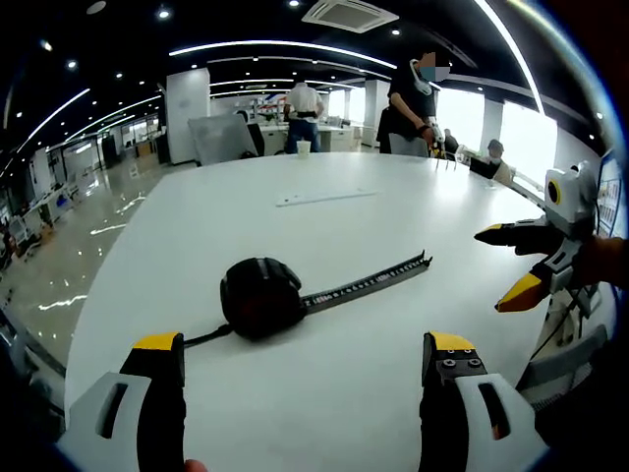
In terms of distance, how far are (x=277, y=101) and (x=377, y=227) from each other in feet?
19.603

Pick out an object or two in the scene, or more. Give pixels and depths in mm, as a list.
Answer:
- blade [366, 282]: 283 mm

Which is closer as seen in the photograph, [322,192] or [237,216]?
[237,216]

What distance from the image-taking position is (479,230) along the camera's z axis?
446 mm

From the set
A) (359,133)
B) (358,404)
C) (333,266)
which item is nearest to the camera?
(358,404)

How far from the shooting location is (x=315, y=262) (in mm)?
338

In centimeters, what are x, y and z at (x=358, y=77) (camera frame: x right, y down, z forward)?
(158.9, -518.6, 516.0)

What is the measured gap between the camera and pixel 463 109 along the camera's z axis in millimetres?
3621

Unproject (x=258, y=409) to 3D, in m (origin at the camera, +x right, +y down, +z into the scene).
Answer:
(-0.051, 0.174, 0.147)

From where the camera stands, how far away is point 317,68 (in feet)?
15.298

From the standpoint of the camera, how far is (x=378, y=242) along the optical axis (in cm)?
38.7

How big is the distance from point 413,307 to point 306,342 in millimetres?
158

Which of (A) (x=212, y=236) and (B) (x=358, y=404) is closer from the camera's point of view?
(B) (x=358, y=404)

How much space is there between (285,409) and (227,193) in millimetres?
580

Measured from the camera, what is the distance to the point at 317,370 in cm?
18.8

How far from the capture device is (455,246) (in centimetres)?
38.0

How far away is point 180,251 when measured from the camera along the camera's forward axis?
352mm

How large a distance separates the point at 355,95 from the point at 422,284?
705.5 centimetres
